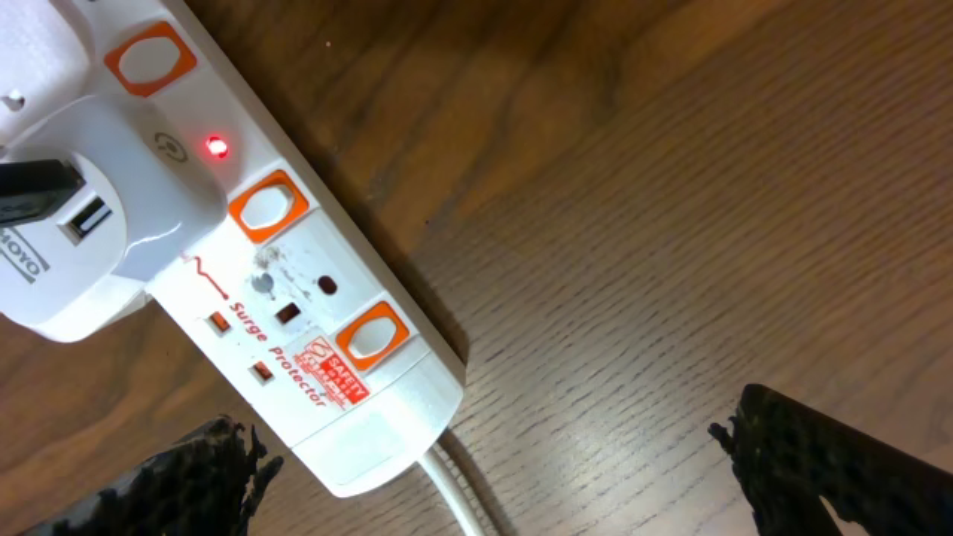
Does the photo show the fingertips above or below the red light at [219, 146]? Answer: below
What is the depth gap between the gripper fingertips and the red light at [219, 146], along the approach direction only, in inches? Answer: 3.1 inches
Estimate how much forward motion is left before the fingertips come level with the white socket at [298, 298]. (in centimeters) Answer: 6.9 centimeters
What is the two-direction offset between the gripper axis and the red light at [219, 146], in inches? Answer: left: 3.1 inches, up: 1.7 inches
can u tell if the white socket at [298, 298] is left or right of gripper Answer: left
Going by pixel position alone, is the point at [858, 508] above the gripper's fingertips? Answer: no
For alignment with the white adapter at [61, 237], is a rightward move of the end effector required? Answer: no
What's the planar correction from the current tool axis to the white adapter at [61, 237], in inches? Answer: left: 4.2 inches, up: 1.0 inches
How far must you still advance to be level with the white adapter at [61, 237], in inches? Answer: 1.7 inches
